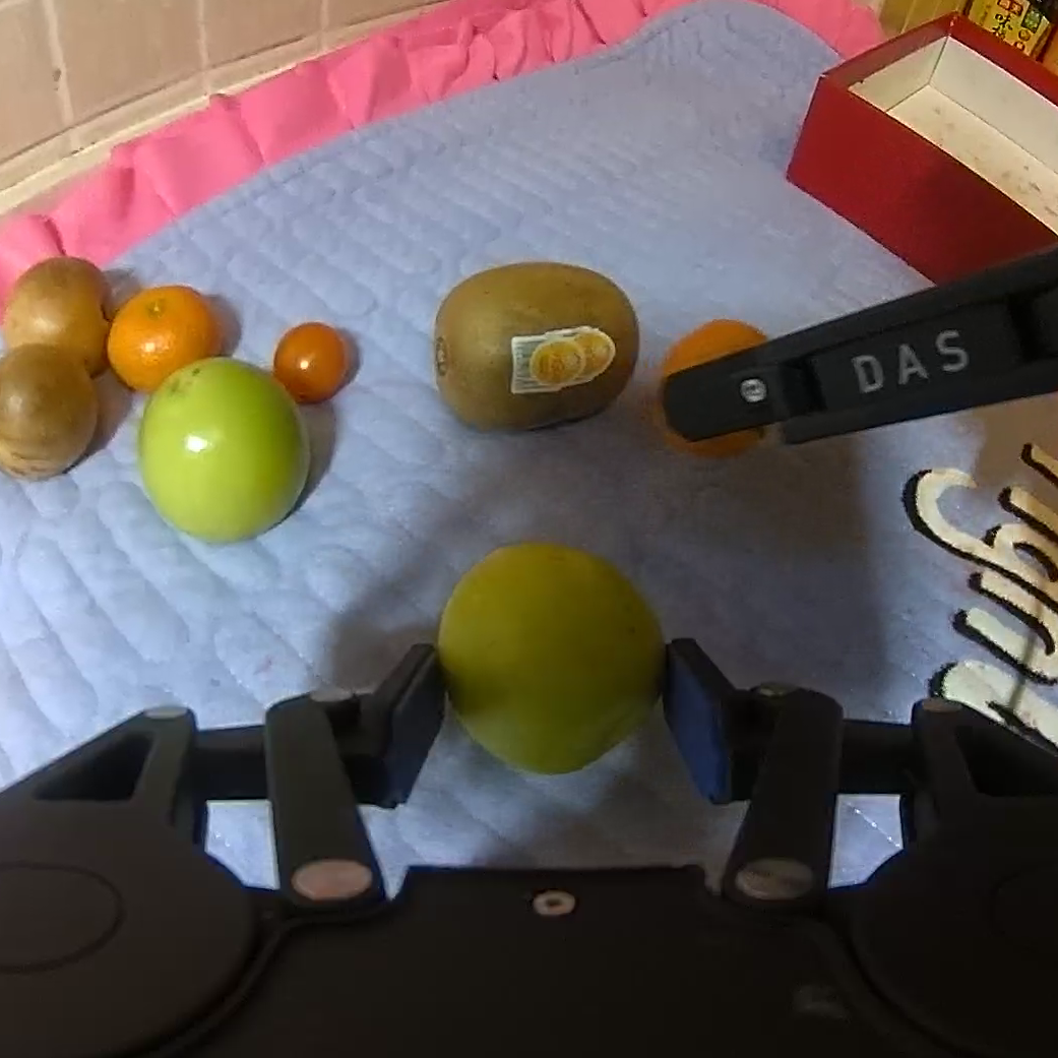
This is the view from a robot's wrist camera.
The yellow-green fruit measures 0.04 m across.
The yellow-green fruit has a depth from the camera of 0.13 m.
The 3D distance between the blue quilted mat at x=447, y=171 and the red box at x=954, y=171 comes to 0.24 m.
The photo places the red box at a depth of 0.29 m.
